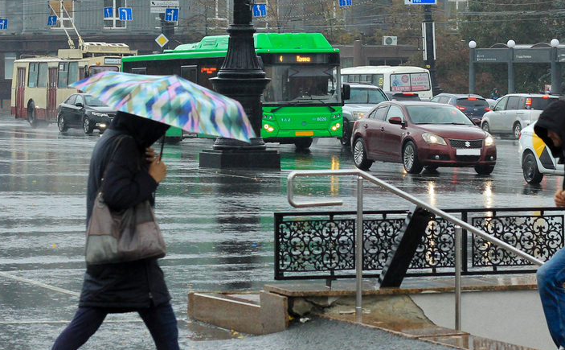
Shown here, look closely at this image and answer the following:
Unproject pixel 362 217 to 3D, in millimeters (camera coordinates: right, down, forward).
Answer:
(562, 298, 10050)

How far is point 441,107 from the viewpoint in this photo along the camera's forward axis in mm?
29496

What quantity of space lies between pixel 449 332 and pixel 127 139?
9.48 ft

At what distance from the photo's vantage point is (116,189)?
693cm

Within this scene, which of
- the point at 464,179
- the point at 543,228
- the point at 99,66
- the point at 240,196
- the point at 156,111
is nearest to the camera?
the point at 156,111

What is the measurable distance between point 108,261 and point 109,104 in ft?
2.53

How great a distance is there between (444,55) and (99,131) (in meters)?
34.2

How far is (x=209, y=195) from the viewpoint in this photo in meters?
21.6

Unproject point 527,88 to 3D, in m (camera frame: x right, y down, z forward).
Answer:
(12.12, -4.26, 71.07)

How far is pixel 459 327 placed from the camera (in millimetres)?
9801

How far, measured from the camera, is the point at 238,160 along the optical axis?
27068mm

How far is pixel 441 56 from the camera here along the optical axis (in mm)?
77285

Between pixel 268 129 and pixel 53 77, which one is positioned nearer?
pixel 268 129

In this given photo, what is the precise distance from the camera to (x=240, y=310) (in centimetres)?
1016

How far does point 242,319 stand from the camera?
33.3 ft

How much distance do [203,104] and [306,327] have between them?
2.94 meters

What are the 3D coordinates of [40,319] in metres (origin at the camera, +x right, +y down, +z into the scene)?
(-1.76, 1.05, 10.39)

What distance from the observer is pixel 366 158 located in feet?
99.1

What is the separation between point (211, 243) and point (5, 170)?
40.0ft

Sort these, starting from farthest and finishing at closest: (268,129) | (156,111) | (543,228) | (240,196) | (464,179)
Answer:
(268,129), (464,179), (240,196), (543,228), (156,111)

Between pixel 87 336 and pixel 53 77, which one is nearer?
pixel 87 336

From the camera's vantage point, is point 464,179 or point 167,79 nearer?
point 167,79

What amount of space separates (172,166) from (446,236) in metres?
17.8
